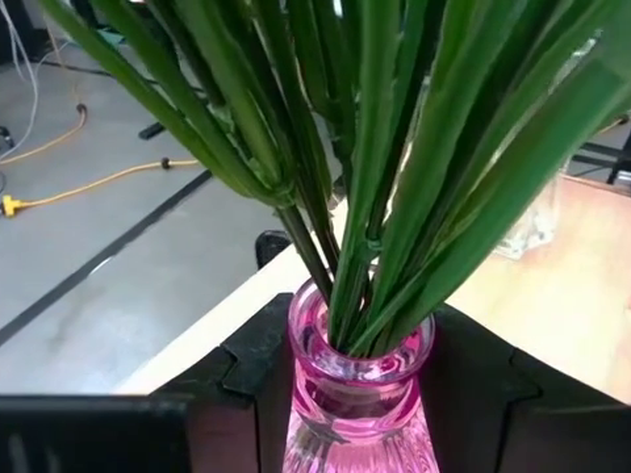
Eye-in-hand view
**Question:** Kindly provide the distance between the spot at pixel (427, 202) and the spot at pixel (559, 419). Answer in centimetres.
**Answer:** Approximately 3.3 centimeters

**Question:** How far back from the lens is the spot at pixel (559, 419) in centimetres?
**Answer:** Approximately 4.8 centimeters

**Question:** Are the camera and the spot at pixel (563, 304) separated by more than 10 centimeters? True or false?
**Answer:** True

